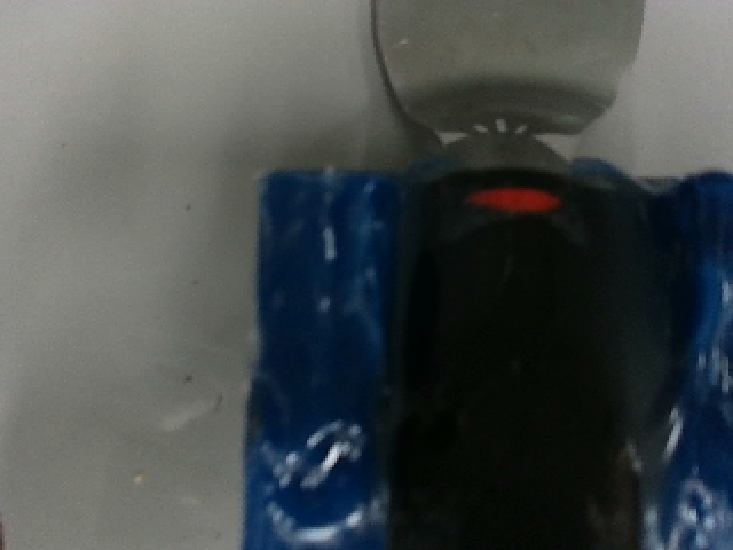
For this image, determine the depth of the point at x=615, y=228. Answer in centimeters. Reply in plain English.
It's 6.9 cm away.
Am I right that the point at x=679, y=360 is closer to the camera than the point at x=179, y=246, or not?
yep
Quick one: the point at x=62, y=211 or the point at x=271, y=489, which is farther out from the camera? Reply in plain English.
Looks like the point at x=62, y=211.
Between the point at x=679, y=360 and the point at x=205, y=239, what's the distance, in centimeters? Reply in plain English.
Estimated: 7.5 cm.
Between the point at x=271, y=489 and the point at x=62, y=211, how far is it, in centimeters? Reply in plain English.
The distance is about 7.2 cm.
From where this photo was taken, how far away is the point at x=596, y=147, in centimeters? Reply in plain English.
That's 10.9 cm.
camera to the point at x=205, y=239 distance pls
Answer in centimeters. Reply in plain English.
The point at x=205, y=239 sits about 11.1 cm away.
